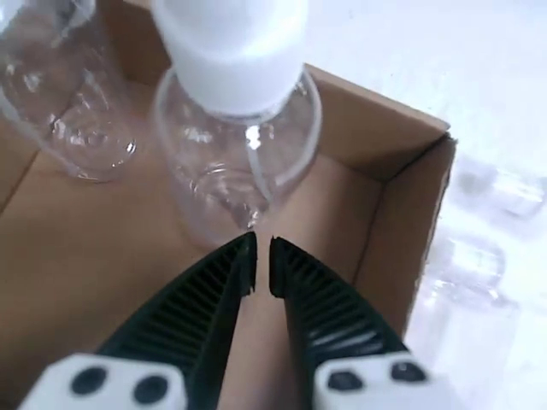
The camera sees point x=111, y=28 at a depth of 160 millimeters.
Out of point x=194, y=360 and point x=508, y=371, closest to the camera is point x=194, y=360.
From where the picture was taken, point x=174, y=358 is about 84 millimeters away.
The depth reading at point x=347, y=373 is 79 millimeters.
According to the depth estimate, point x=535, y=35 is 238 millimeters from the camera.
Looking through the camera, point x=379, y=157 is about 176 millimeters away.
